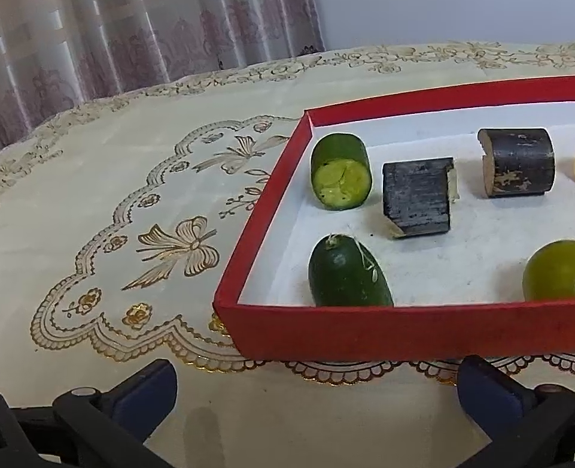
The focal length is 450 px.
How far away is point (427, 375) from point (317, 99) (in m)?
0.33

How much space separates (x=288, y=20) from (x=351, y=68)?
87.6 centimetres

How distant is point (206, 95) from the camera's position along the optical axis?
516 millimetres

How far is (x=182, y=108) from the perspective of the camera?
496 millimetres

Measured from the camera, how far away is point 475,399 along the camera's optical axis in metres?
0.11

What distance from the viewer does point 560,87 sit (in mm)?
246

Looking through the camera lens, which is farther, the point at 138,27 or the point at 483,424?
the point at 138,27

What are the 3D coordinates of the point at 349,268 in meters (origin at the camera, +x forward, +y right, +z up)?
(0.170, 0.024, -0.013)

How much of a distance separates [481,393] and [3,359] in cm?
24.1

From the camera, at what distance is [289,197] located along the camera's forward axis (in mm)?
251

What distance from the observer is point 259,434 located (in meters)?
0.15

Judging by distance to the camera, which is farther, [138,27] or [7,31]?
[138,27]

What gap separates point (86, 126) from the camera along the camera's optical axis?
55.2 centimetres

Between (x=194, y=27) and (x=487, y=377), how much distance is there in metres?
1.06

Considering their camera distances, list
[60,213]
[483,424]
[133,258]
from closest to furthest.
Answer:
1. [483,424]
2. [133,258]
3. [60,213]

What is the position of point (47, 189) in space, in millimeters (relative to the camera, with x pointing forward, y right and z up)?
(404, -242, 47)

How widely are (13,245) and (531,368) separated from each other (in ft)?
1.21

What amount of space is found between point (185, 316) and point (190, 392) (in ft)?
0.15

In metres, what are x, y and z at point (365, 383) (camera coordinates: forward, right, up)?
(0.159, 0.029, -0.055)

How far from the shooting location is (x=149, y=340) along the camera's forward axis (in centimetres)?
20.0

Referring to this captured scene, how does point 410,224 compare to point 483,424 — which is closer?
point 483,424

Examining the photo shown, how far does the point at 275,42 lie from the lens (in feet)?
4.00

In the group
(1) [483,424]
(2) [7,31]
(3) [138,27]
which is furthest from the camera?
(3) [138,27]
